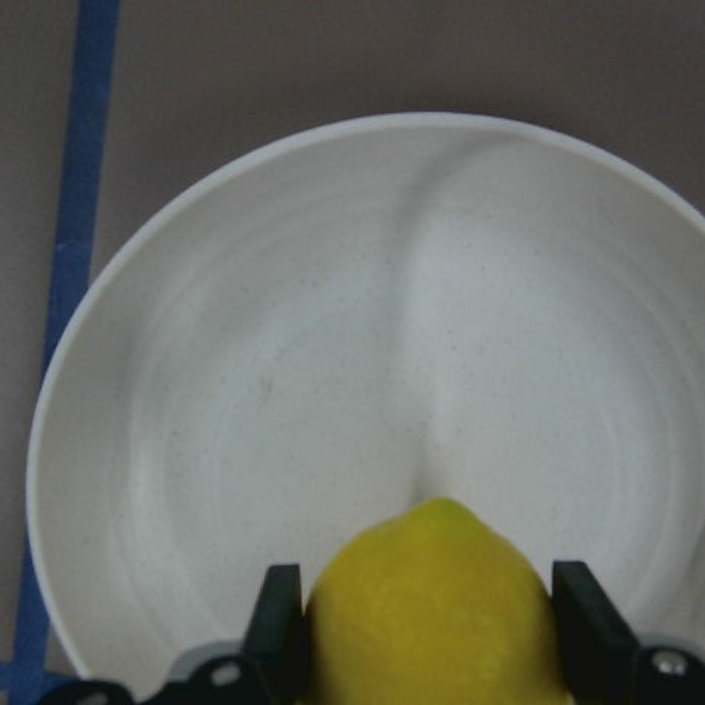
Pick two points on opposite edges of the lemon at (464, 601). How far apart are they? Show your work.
Real size ≈ 5.2 cm
Edges: (309, 601), (550, 601)
Apparent size = 550 − 309 = 241 px
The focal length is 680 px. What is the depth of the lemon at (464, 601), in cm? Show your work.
Depth = focal length × real size / apparent size = 680 × 5.2 / 241 = 14.7 cm
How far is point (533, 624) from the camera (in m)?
0.14
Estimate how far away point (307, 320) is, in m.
0.18
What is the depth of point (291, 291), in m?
0.18
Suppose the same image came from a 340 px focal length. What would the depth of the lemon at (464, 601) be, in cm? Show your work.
Depth = focal length × real size / apparent size = 340 × 5.2 / 241 = 7.3 cm
